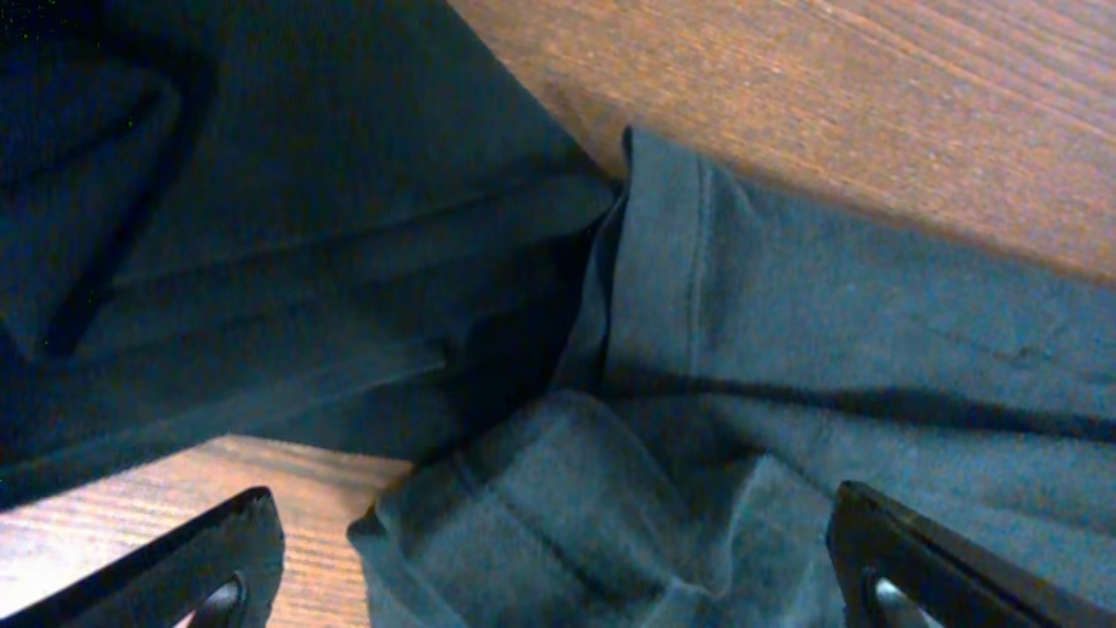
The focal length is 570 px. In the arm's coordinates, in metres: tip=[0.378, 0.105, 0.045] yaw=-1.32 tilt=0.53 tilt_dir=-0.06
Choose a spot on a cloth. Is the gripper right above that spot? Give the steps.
Cloth: at (811, 349)
Where the gripper would land: (534, 480)
Offset right in the image ≈ 0.079 m
Offset up in the image ≈ 0.027 m
Image right, in the arm's axes = (cos(yaw), sin(yaw)) = (cos(-1.32), sin(-1.32)) = (0.248, -0.969)
Image up, in the arm's axes = (-sin(yaw), cos(yaw)) = (0.969, 0.248)
Move = offset right · image right + offset up · image up = 0.079 · (0.248, -0.969) + 0.027 · (0.969, 0.248) = (0.046, -0.070) m
New position = tip + move = (0.378, 0.105) + (0.046, -0.070) = (0.424, 0.035) m
Distance to move = √(0.046² + (-0.070)²) = 0.084 m
Lined up (within 0.02 m)? 0.084 ≥ 0.02, so no
